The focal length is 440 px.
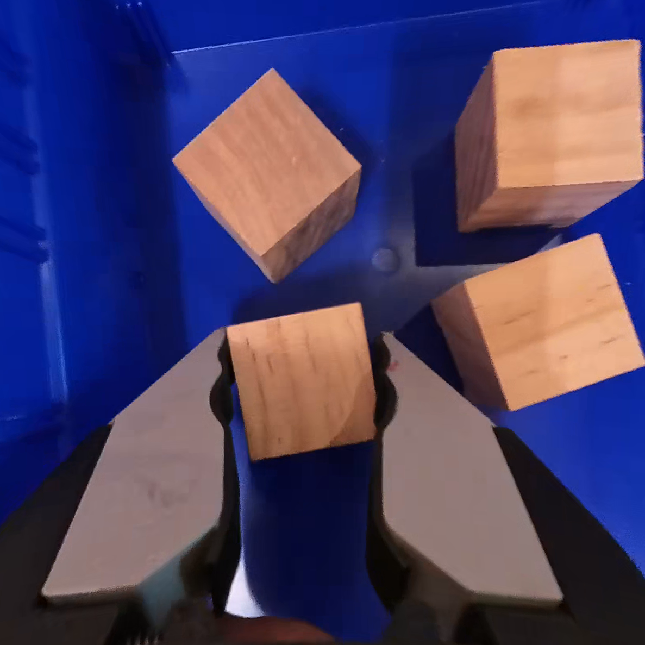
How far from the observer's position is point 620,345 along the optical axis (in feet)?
0.40

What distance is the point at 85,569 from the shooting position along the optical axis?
0.06 m

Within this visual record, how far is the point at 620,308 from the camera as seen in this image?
123mm

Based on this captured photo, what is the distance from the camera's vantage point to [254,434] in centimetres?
11.9

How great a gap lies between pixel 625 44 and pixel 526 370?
0.302 feet

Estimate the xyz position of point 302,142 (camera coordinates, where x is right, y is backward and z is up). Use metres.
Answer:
(-0.006, -0.131, 0.050)

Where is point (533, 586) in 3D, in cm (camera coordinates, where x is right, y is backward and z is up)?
(3.0, -6.0, -3.9)

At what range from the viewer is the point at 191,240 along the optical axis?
0.552ft

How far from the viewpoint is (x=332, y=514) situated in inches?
6.18

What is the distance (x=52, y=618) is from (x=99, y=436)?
37mm

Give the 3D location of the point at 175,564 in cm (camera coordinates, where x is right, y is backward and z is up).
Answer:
(-2.2, -6.1, -3.7)

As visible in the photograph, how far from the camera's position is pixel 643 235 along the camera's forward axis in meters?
0.16

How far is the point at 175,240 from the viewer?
168mm

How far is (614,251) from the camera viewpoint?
0.544 ft

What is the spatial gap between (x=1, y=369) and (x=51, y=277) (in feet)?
0.10
